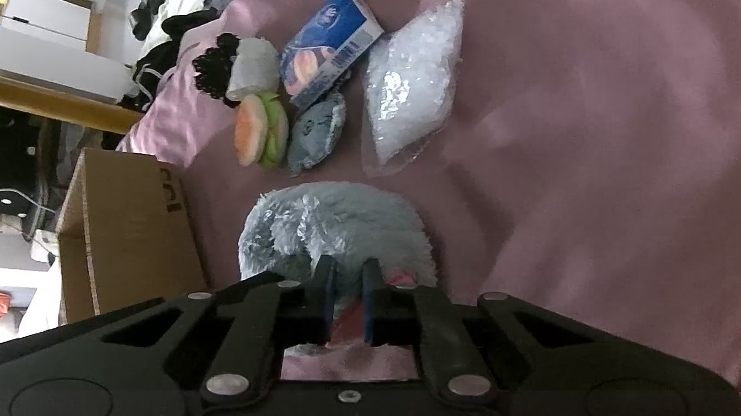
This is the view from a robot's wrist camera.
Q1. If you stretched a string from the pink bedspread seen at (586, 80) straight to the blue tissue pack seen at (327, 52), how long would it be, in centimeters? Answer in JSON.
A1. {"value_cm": 13.7}

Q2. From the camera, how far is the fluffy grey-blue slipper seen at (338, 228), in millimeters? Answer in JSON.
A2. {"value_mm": 144}

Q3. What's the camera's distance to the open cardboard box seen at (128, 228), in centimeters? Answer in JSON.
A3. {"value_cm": 27.1}

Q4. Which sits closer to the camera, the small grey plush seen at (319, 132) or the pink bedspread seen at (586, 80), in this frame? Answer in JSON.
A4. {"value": "pink bedspread"}

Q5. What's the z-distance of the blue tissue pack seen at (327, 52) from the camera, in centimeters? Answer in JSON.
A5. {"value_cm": 22.5}

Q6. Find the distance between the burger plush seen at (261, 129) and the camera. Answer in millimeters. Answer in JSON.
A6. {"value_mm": 232}

